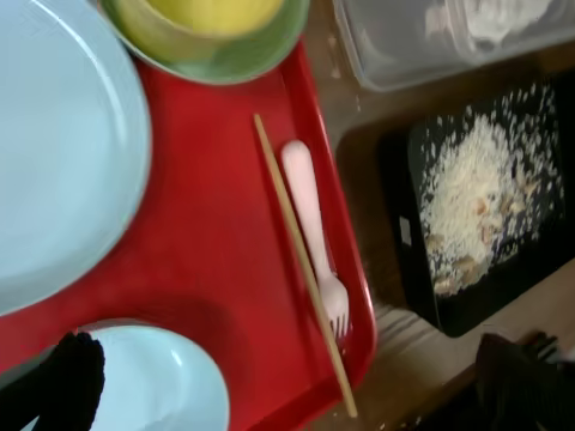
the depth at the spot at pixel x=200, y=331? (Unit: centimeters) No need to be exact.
About 26cm.
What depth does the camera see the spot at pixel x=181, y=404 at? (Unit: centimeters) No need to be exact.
About 25cm.
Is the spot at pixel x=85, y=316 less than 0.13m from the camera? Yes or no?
No.
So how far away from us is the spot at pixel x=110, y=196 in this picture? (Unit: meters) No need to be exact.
About 0.22m.
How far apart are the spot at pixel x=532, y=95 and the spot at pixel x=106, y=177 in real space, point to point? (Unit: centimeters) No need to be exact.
About 41cm.
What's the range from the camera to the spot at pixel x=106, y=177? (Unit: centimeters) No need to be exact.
About 22cm.
